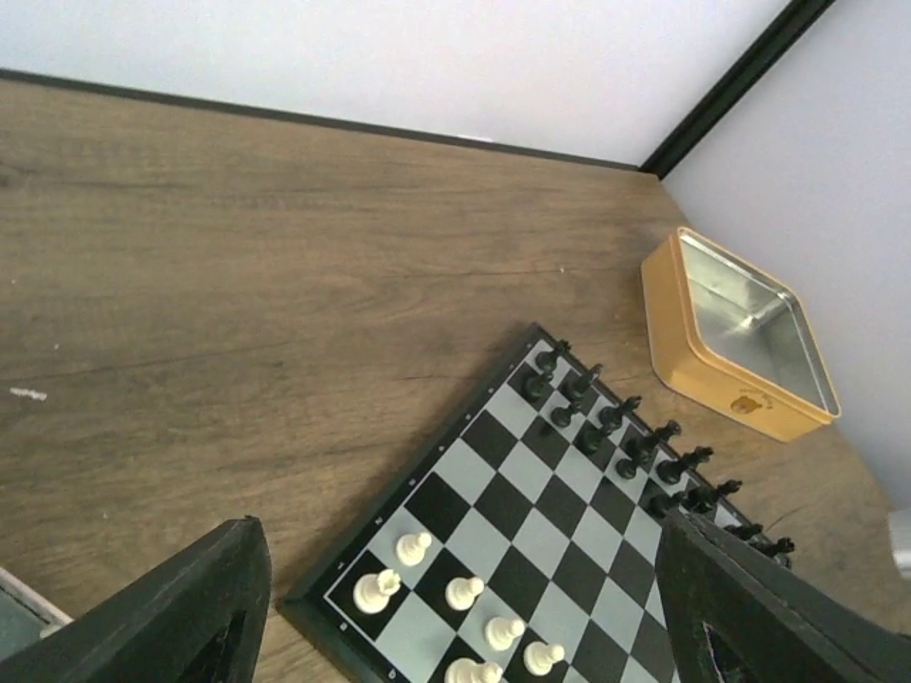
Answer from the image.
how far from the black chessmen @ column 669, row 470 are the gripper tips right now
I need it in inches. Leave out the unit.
14.3

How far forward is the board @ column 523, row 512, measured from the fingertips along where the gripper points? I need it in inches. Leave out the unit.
7.8

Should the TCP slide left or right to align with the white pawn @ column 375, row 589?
left

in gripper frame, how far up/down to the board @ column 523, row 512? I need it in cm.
down 16.7

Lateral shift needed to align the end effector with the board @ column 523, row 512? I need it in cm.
right 3.8

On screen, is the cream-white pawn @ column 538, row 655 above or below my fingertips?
below

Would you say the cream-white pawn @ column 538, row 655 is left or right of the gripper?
right

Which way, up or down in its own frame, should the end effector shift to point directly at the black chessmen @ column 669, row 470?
down

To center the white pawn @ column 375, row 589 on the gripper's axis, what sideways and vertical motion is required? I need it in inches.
left 1.7 / down 5.8

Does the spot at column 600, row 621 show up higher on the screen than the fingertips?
no

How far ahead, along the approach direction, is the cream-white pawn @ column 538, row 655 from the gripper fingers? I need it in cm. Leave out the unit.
12.5

